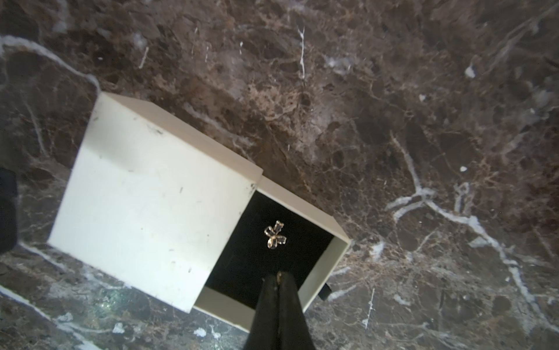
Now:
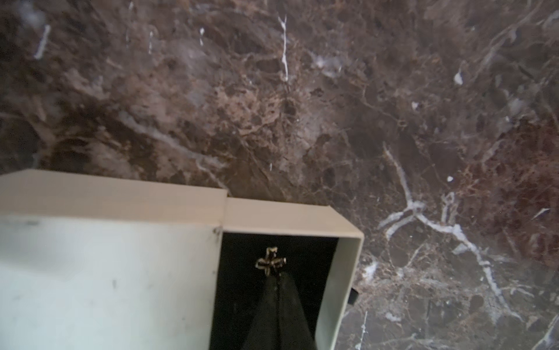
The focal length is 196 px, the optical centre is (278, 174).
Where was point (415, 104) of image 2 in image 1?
[422, 96]
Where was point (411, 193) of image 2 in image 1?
[420, 180]
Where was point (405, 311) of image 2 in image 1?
[414, 297]
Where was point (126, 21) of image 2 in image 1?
[192, 40]
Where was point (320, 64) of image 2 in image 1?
[331, 64]
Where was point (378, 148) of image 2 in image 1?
[385, 136]
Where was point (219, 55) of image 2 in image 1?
[252, 60]
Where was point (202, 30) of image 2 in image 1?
[241, 43]
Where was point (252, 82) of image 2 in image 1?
[276, 80]
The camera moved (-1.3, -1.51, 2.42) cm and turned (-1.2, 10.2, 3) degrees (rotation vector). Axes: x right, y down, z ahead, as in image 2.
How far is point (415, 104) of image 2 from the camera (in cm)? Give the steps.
Same point in image 1: (422, 96)
Lens distortion: small, but non-square pixels can throw off triangulation
Depth by eye ≈ 11.2 cm
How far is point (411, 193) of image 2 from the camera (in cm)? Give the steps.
Same point in image 1: (420, 180)
Lens distortion: small
Corrected for the turn = (420, 180) rotated by (1.2, -10.2, -3) degrees = (372, 170)
Parallax in x = 372 − 411 = -39 px
Pixels from centre = 372 − 278 = 94 px
Depth = (focal length × move right − pixels from centre × move ahead) ÷ parallax = (196 × (-1.3) − 94 × 2.42) ÷ (-39) = (-254.8 − 227.48) ÷ (-39) = -482.28 ÷ (-39) = 12.4 cm
